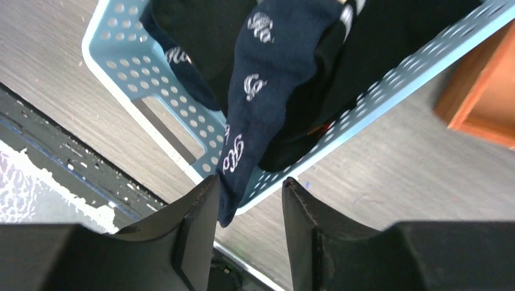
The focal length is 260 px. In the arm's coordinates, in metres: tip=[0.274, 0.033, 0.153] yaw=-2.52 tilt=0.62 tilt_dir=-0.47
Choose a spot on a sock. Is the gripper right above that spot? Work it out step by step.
Sock: pixel (186, 74)
Where the gripper would land: (278, 143)
Offset right in the image: about -0.112 m
Offset up in the image: about 0.050 m
Image right, in the arm's axes = (cos(yaw), sin(yaw)) = (cos(-2.52), sin(-2.52)) = (-0.813, -0.582)
Image up, in the arm's axes = (-sin(yaw), cos(yaw)) = (0.582, -0.813)
Move = offset right * image right + offset up * image up = -0.112 * (-0.813, -0.582) + 0.050 * (0.582, -0.813) = (0.120, 0.025) m
New position = tip + move = (0.274, 0.033) + (0.120, 0.025) = (0.394, 0.058) m
Distance to move = sqrt(0.120^2 + 0.025^2) = 0.123 m
Lined up (within 0.02 m)? 0.123 >= 0.02, so no
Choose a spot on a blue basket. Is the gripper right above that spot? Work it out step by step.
Blue basket: pixel (124, 56)
Where the gripper would land: (278, 143)
Offset right in the image: about -0.165 m
Offset up in the image: about 0.069 m
Image right, in the arm's axes = (cos(yaw), sin(yaw)) = (cos(-2.52), sin(-2.52)) = (-0.813, -0.582)
Image up, in the arm's axes = (-sin(yaw), cos(yaw)) = (0.582, -0.813)
Move = offset right * image right + offset up * image up = -0.165 * (-0.813, -0.582) + 0.069 * (0.582, -0.813) = (0.174, 0.040) m
New position = tip + move = (0.274, 0.033) + (0.174, 0.040) = (0.448, 0.073) m
Distance to move = sqrt(0.174^2 + 0.040^2) = 0.179 m
Lined up (within 0.02 m)? 0.179 >= 0.02, so no
